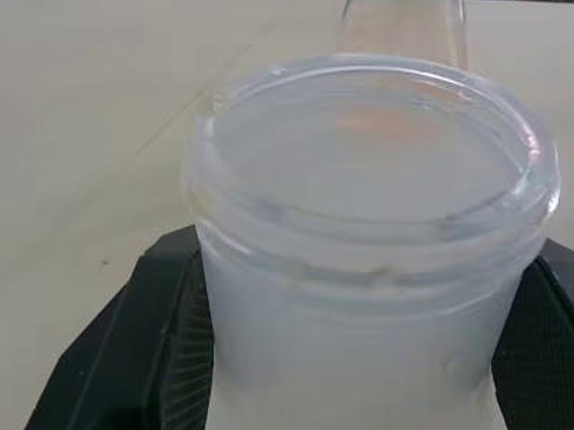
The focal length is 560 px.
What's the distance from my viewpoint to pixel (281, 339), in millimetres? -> ~74 millimetres.
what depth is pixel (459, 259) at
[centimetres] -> ~6.4 centimetres.
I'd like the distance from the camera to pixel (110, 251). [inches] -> ~10.6 inches.
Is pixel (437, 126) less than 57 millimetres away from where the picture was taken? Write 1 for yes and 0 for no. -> 0
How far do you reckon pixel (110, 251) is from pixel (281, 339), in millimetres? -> ~213 millimetres.
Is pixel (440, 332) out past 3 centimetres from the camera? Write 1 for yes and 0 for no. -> 1
